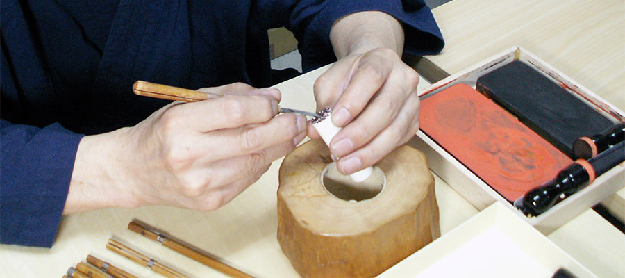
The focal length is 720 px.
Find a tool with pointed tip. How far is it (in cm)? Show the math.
Location: (189, 95)
Edges: (132, 87), (320, 116)
Size in the image = sqrt((320 - 132)^2 + (116 - 87)^2) = 190 px
Real size: about 16.5 cm
Depth = focal length * real size / size in the image = 720 * 16.5 / 190 = 62.5 cm
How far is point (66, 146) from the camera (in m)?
0.721
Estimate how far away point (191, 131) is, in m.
0.647
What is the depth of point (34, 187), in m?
0.713
